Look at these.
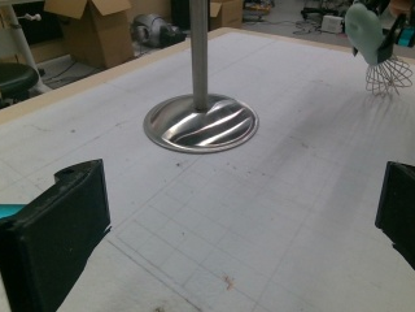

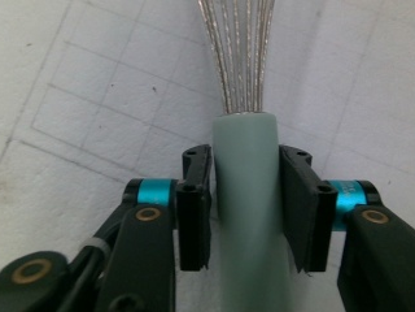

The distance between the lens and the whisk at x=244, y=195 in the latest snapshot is 80 mm.
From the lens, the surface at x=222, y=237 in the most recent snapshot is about 84 mm away.
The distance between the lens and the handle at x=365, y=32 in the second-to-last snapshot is 266 mm.
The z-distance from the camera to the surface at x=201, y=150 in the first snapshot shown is 311 mm.
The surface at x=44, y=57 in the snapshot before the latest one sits 2168 mm from the camera.
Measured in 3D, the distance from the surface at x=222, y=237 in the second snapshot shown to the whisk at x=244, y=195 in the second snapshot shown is 15 mm.
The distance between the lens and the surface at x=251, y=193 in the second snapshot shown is 80 mm.
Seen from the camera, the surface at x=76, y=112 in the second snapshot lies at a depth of 116 mm.
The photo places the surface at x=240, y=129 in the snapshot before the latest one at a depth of 342 mm.
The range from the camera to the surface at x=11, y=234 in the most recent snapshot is 112 mm.
